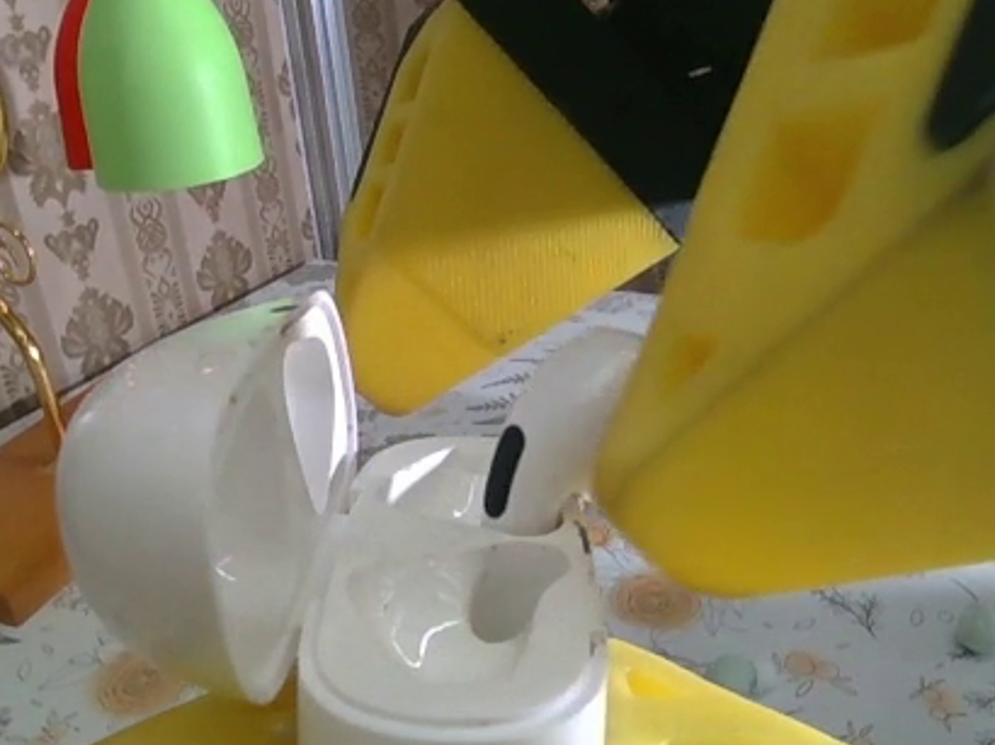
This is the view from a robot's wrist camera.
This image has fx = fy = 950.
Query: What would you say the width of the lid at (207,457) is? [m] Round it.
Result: 0.02
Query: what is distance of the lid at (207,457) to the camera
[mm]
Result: 59
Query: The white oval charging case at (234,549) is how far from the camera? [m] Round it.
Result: 0.06
